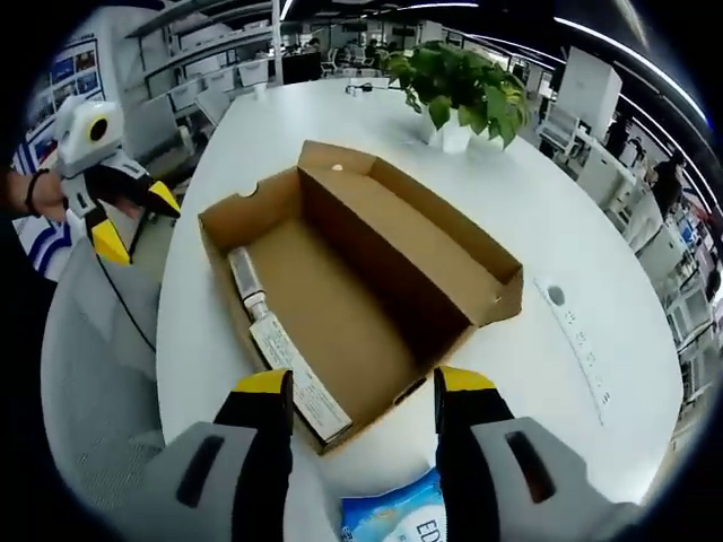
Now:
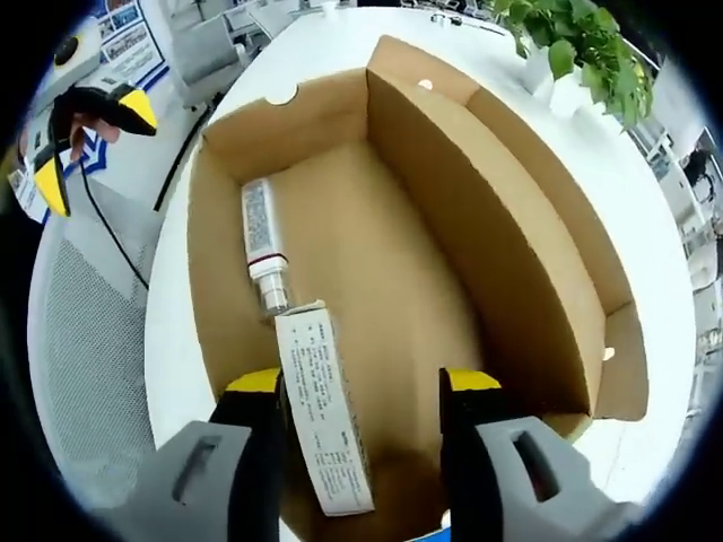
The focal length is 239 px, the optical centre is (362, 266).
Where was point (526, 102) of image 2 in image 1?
[422, 153]
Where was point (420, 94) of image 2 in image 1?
[335, 178]
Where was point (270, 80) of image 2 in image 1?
[224, 167]
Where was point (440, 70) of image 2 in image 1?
[346, 155]
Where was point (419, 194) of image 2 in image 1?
[340, 243]
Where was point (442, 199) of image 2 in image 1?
[352, 242]
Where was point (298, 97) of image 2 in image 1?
[258, 191]
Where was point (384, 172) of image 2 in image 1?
[318, 234]
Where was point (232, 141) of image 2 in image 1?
[219, 223]
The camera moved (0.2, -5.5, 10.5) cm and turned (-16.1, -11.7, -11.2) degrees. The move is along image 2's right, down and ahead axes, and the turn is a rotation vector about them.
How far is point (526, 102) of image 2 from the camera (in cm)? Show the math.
In image 1: (422, 153)
Lens distortion: too large to triangulate
Estimated depth ≈ 27.7 cm
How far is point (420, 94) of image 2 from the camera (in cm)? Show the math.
In image 1: (335, 178)
Lens distortion: too large to triangulate
Estimated depth ≈ 15.8 cm
